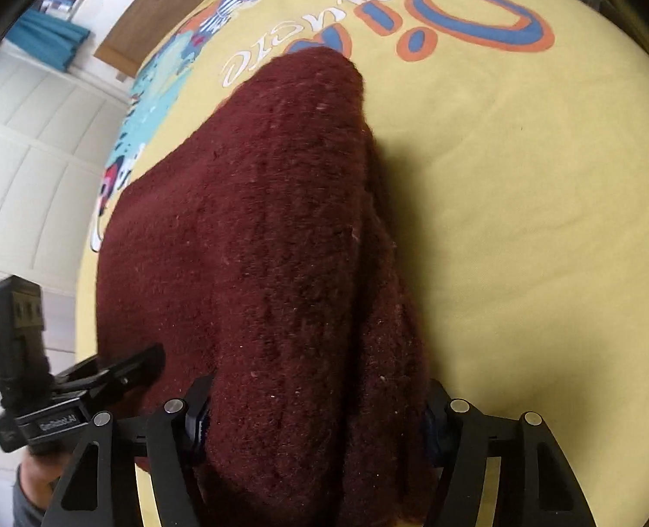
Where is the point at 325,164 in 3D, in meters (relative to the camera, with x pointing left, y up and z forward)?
(0.000, 0.030, 0.078)

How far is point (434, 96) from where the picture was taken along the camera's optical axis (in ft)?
0.40

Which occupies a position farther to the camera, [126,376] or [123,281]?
[123,281]

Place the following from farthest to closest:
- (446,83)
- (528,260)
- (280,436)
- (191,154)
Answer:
(191,154) > (446,83) > (528,260) > (280,436)

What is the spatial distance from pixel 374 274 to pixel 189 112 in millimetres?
388

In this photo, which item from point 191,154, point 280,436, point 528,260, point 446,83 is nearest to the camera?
point 280,436

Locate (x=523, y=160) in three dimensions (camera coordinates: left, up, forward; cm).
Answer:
(-9.3, 5.0, 9.3)

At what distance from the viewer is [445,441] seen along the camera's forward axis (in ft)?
0.20

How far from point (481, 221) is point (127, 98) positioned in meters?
2.20

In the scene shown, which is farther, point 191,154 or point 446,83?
point 191,154

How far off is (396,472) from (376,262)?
0.07 meters

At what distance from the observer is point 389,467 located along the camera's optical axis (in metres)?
0.06

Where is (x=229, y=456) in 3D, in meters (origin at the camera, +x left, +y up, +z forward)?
(0.027, -0.054, 0.058)

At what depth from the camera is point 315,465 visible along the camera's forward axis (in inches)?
2.27

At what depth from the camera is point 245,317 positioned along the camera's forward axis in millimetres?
72

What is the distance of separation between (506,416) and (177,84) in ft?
2.56

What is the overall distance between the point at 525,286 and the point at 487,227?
1.18 inches

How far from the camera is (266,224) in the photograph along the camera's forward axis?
75mm

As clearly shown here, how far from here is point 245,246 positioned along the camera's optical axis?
0.08m

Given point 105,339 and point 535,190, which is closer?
point 535,190

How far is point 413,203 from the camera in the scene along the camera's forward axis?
11.8 centimetres

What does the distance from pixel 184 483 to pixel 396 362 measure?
69 mm

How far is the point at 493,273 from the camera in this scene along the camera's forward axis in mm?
94
